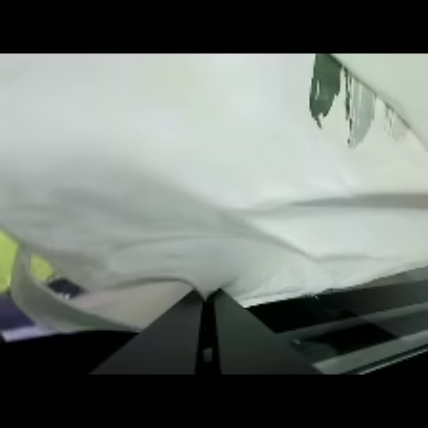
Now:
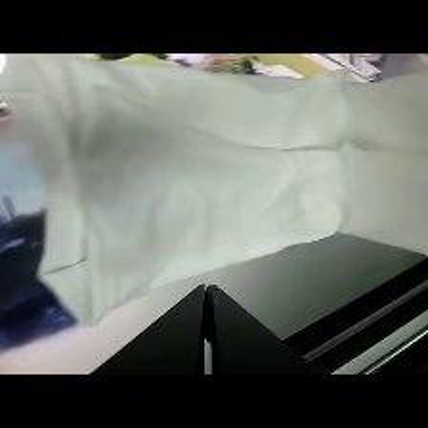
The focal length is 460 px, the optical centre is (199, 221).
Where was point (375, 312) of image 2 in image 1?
[412, 305]
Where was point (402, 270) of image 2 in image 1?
out of view
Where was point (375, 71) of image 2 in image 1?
out of view
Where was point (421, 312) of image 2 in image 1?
out of view
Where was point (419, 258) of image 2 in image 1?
out of view
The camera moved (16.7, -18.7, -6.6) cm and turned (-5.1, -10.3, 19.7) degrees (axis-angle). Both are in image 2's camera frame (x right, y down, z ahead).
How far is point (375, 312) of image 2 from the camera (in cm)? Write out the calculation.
Match in image 1: (412, 305)
Lens distortion: small
Corrected for the turn = (412, 305) rotated by (5.1, 10.3, -19.7) degrees = (531, 171)
Parallax in x = 531 − 375 = 156 px
Pixels from centre = 531 − 199 = 332 px
Depth = (focal length × move right − pixels from centre × move ahead) ÷ parallax = (460 × 16.7 − 332 × (-6.6)) ÷ 156 = (7682 − (-2191.2)) ÷ 156 = 9873.2 ÷ 156 = 63.3 cm
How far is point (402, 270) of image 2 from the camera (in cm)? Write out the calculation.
Match in image 1: out of view, so can't triangulate
Depth by eye ≈ 65.5 cm
